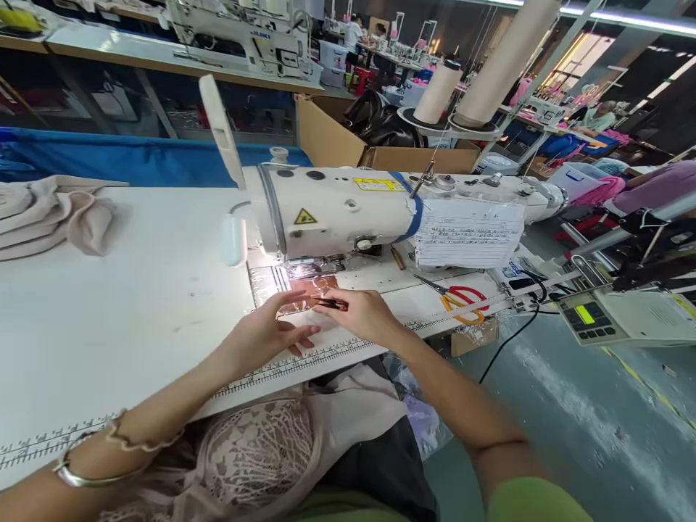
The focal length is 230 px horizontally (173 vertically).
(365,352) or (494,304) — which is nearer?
(365,352)

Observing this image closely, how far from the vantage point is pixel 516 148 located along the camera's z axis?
2824 millimetres

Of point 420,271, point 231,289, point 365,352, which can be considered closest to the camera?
point 365,352

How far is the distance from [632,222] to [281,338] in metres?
0.642

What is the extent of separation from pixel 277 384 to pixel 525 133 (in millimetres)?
3908

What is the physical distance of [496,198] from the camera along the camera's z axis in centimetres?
27.9

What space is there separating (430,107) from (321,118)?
0.869 feet

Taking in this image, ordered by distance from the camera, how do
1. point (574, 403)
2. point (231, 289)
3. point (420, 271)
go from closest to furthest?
point (231, 289)
point (420, 271)
point (574, 403)

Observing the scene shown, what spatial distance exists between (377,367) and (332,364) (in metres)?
0.206

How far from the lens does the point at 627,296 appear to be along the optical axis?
28.5 cm

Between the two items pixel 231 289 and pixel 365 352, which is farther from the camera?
pixel 231 289

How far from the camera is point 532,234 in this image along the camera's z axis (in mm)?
2218

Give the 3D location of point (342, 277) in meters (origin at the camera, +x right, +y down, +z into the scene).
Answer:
(-0.007, 0.043, 0.439)

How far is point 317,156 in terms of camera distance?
2.112 feet

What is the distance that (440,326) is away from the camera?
38.5 cm

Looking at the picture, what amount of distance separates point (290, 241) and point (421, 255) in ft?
0.549

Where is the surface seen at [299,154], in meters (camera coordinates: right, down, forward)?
(-0.148, -0.448, 0.758)

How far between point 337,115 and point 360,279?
2.037 feet

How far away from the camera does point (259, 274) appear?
0.416 m

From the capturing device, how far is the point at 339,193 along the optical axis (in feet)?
0.748

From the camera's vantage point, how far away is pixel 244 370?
0.238 meters

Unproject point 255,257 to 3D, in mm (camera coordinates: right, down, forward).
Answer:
(-161, -7, 439)
